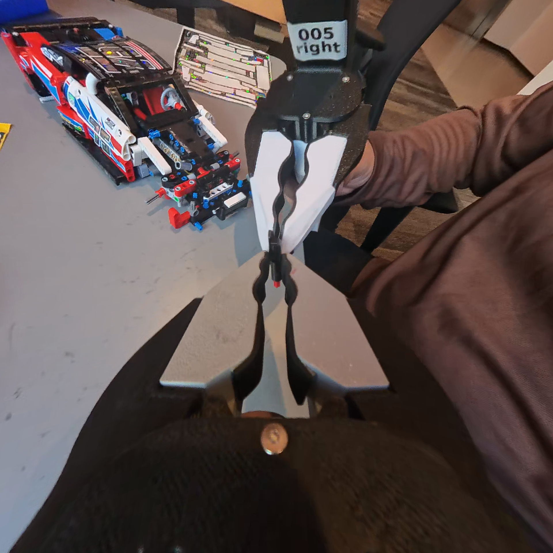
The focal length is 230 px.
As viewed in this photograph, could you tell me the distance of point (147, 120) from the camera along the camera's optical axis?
0.727 ft

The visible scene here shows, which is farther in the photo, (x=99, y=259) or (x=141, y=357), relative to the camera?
(x=99, y=259)

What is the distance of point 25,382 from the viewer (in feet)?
0.509

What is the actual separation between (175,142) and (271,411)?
261 millimetres

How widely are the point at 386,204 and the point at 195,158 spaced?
273mm

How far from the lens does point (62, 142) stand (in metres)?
0.246

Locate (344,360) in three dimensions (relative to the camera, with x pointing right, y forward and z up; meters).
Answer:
(0.021, 0.071, -0.026)

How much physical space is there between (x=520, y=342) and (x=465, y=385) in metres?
0.052

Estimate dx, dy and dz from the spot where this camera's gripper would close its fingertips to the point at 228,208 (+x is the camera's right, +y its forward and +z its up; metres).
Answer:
(-0.049, 0.084, 0.054)

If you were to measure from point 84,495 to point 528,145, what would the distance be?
435 mm

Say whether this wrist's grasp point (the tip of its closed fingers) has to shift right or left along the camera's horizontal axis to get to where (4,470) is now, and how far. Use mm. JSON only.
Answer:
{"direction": "left", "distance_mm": 159}

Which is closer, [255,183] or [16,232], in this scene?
[255,183]

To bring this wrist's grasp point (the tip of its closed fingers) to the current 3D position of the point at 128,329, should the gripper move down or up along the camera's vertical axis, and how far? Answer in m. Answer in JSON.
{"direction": "down", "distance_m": 0.057}

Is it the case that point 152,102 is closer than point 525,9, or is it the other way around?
point 152,102

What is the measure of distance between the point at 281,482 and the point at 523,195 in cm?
31.2

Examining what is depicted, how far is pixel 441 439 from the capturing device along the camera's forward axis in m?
0.053

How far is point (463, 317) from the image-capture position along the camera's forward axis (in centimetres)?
20.9

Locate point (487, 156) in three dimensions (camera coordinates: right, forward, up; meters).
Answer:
(0.271, 0.297, 0.154)

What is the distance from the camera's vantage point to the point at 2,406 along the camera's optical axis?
0.483 feet

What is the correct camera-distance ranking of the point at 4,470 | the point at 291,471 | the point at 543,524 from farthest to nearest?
the point at 543,524 → the point at 4,470 → the point at 291,471

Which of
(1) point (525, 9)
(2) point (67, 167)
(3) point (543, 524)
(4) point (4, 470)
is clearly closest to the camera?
(4) point (4, 470)

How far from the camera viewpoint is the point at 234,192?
0.855 ft

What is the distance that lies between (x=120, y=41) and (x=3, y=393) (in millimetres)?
334

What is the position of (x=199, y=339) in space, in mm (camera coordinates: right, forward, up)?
(-26, 77, -21)

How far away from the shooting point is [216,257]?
9.24 inches

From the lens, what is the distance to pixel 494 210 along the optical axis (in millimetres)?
241

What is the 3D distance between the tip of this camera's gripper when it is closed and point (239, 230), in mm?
118
